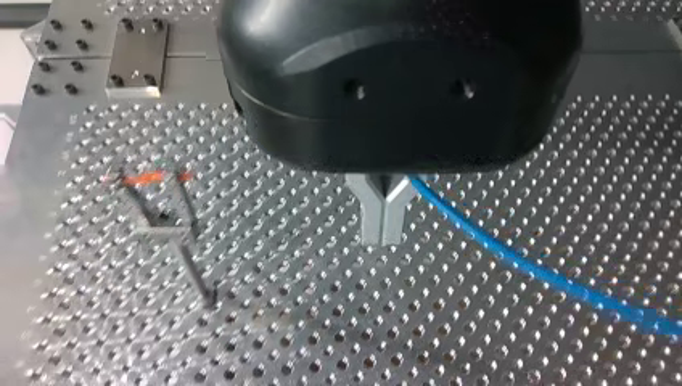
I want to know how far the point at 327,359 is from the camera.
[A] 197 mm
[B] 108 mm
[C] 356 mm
[C] 356 mm
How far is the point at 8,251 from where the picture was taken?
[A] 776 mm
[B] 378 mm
[B] 378 mm
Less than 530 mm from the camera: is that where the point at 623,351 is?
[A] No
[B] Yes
[B] Yes
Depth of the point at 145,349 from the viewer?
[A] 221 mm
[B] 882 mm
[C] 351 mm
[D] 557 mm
[C] 351 mm
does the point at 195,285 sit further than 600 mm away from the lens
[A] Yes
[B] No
[B] No
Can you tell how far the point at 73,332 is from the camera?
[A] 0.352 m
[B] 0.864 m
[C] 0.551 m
[A] 0.352 m
